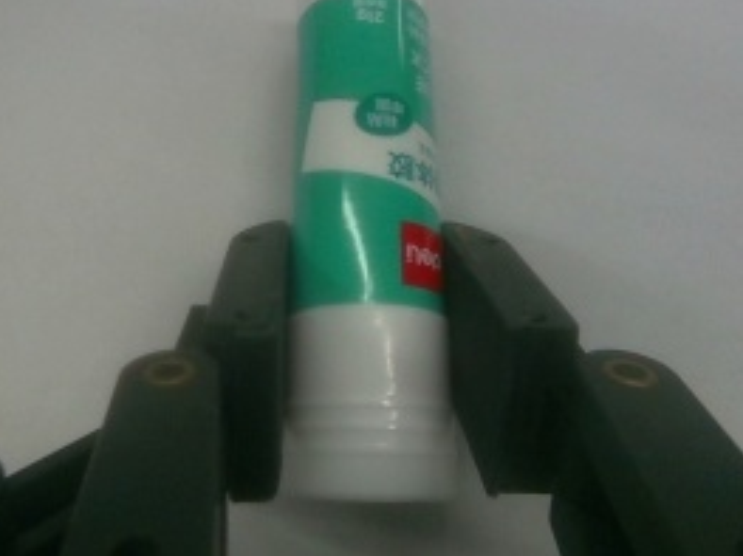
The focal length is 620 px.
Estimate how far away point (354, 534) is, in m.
0.100
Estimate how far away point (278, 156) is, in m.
0.123
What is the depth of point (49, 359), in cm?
11.0
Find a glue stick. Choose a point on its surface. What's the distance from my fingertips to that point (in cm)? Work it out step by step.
Where the fingertips would meet: pixel (355, 276), depth: about 11.2 cm
Glue stick: pixel (368, 399), depth: about 7.4 cm
Ahead = object depth - fingertip depth = 7.4 - 11.2 = -3.8 cm
Right of the fingertips: about -0.1 cm
Down from the fingertips: about 1.2 cm
Straight-line distance = sqrt(ahead^2 + right^2 + down^2) = sqrt((-3.8)^2 + (-0.1)^2 + 1.2^2) = 4.0 cm
